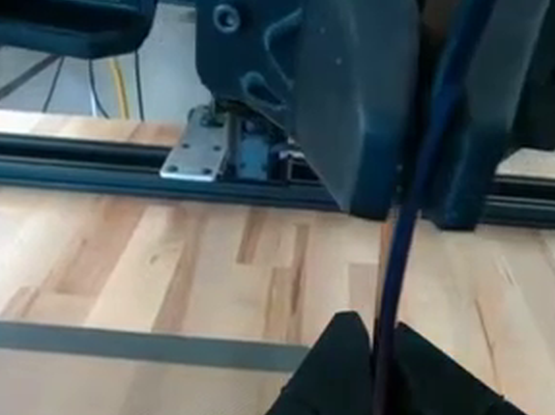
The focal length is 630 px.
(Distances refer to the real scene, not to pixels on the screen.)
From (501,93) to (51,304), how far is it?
417 millimetres

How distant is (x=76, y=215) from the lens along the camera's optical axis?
53.8cm

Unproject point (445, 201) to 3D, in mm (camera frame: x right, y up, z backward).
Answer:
(17, 1, -63)

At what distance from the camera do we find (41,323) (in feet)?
1.358

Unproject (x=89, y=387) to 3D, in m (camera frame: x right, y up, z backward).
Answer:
(-0.108, -0.104, -0.365)

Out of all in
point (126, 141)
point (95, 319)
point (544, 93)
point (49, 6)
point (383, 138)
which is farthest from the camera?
point (126, 141)

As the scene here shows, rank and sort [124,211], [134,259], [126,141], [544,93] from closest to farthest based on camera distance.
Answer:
[544,93] < [134,259] < [124,211] < [126,141]

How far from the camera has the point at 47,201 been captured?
21.87 inches

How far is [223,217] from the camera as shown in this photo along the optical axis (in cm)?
54.6

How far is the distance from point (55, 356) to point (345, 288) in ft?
0.666

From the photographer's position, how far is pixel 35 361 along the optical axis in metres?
0.383

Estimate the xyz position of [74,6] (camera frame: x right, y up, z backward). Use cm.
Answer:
(-4.4, 4.4, -14.2)

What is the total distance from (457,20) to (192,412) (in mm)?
321

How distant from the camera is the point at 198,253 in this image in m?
0.495

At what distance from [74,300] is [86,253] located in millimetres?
59

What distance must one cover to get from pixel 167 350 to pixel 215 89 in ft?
0.988

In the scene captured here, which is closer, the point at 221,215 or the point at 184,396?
the point at 184,396

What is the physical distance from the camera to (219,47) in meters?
0.118

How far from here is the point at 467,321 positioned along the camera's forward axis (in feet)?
1.422

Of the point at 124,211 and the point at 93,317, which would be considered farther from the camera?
the point at 124,211

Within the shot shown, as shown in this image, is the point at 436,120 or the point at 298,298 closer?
the point at 436,120

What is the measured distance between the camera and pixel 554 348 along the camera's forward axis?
41.1 centimetres

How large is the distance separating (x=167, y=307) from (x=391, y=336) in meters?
0.362
